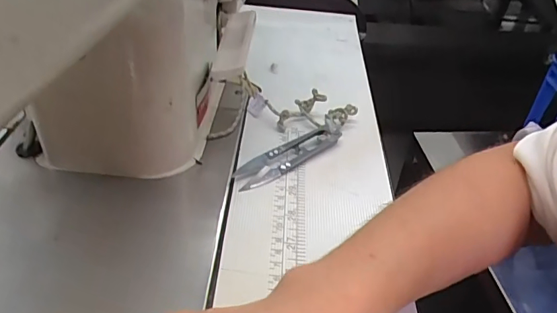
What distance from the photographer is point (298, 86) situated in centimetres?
49.3

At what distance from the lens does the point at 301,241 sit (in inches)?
12.03

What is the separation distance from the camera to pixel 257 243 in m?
0.296

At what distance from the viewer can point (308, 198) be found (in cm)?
33.8

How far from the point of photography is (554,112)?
665 millimetres

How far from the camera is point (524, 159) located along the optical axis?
0.947 feet

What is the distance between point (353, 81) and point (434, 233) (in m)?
0.263

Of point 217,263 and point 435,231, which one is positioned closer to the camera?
point 435,231

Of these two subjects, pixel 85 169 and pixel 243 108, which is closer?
pixel 85 169

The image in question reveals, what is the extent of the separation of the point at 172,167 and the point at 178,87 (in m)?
0.064

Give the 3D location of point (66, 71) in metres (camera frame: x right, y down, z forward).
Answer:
(-0.133, -0.053, 0.291)

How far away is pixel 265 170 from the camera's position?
355mm

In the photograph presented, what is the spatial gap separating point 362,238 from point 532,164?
0.121 metres

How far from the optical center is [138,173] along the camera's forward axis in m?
0.341

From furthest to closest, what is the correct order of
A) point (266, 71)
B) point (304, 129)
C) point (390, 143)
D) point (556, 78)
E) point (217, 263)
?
1. point (390, 143)
2. point (556, 78)
3. point (266, 71)
4. point (304, 129)
5. point (217, 263)

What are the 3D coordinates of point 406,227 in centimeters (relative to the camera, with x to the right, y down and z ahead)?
(6.9, 3.8, 24.8)

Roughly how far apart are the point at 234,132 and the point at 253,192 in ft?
0.238

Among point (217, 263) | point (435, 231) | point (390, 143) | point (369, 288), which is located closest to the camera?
point (369, 288)

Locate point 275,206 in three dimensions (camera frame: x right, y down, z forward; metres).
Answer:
(-0.002, 0.036, 0.329)

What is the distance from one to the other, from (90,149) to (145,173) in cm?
4.2

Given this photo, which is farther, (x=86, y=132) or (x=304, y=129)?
(x=304, y=129)

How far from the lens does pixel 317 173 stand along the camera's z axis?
0.362 metres

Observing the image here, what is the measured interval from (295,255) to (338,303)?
9.3 cm
